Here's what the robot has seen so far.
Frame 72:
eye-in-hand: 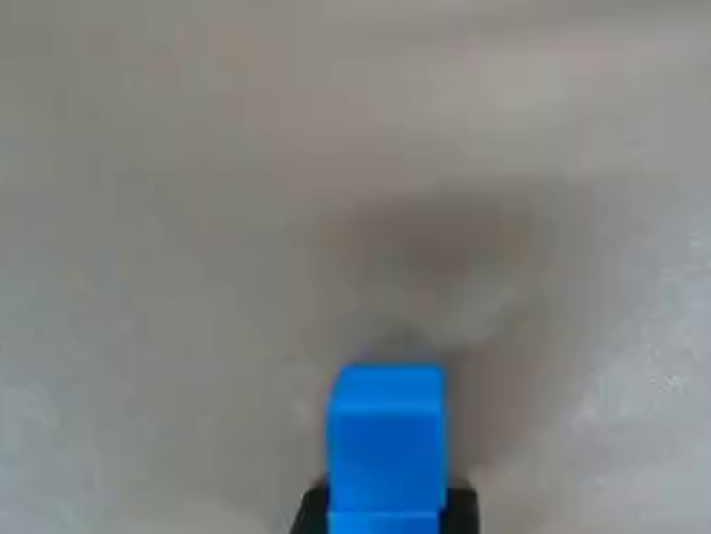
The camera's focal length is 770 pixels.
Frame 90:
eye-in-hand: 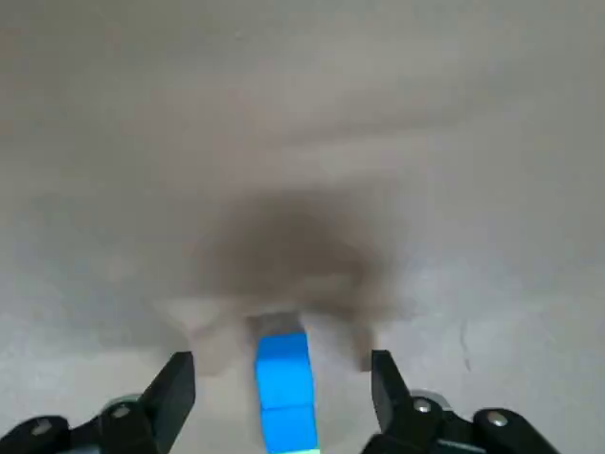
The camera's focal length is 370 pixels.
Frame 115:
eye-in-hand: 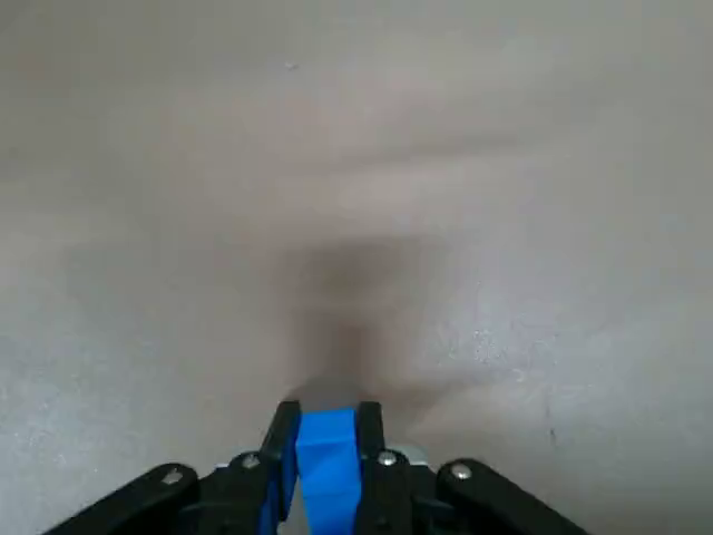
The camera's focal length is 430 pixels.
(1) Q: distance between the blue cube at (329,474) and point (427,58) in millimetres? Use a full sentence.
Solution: A string stretched from the blue cube at (329,474) to point (427,58) would measure 133 millimeters.
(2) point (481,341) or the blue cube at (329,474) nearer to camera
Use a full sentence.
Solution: Between point (481,341) and the blue cube at (329,474), the lens is nearest to the blue cube at (329,474).
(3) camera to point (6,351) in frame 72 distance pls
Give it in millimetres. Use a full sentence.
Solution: The range from the camera to point (6,351) in frame 72 is 157 millimeters.
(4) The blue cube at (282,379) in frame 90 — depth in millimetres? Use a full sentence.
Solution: The distance between the lens and the blue cube at (282,379) in frame 90 is 136 millimeters.
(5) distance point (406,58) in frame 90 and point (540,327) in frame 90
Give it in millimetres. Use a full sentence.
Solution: Point (540,327) in frame 90 lies at a distance from point (406,58) in frame 90 of about 124 millimeters.
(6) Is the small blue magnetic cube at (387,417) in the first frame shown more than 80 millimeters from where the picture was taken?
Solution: yes
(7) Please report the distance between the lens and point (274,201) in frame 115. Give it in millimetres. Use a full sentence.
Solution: Seen from the camera, point (274,201) in frame 115 lies at a depth of 143 millimeters.
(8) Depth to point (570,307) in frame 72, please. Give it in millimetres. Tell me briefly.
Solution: Point (570,307) in frame 72 sits 143 millimeters from the camera.
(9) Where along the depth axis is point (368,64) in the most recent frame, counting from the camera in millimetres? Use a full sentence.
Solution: The image puts point (368,64) in the most recent frame at a depth of 136 millimeters.
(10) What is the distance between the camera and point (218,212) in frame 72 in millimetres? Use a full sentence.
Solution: The distance from the camera to point (218,212) in frame 72 is 145 millimeters.
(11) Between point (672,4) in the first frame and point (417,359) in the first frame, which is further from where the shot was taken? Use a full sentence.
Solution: Between point (417,359) in the first frame and point (672,4) in the first frame, the greater distance from the camera belongs to point (417,359) in the first frame.
